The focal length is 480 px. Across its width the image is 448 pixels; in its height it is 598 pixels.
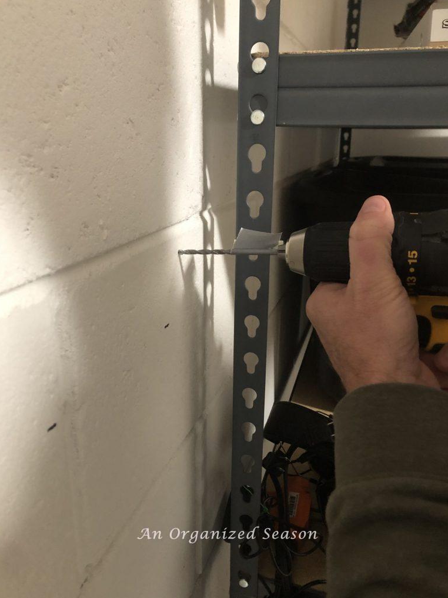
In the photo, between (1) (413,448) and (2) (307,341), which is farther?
(2) (307,341)

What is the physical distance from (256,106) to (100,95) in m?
0.20

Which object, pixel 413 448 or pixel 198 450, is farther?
pixel 198 450

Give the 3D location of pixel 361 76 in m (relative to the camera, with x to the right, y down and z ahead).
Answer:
(0.12, -0.20, 0.42)

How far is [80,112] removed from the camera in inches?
11.2

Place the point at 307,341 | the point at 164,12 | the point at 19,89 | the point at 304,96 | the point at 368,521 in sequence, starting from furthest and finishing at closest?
1. the point at 307,341
2. the point at 304,96
3. the point at 164,12
4. the point at 368,521
5. the point at 19,89

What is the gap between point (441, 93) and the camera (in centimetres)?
41

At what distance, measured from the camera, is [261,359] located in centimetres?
55

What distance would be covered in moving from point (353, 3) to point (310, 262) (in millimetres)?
1158

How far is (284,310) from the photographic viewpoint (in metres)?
0.96

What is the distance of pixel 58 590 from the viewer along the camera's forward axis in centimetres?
32

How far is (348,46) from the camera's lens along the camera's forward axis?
51.5 inches

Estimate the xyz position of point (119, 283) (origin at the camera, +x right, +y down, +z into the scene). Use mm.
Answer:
(-78, -12, 353)

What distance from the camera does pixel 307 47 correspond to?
91 centimetres

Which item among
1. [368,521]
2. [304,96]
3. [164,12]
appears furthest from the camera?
[304,96]

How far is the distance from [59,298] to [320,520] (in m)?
0.64

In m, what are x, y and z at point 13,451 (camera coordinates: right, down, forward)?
(-0.12, 0.08, 0.26)

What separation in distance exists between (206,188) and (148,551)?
0.37 metres

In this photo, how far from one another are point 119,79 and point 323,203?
544 millimetres

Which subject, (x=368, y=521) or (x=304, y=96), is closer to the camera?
(x=368, y=521)

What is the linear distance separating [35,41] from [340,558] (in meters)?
0.35

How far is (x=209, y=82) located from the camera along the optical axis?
1.57 ft

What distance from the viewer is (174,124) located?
0.41 metres
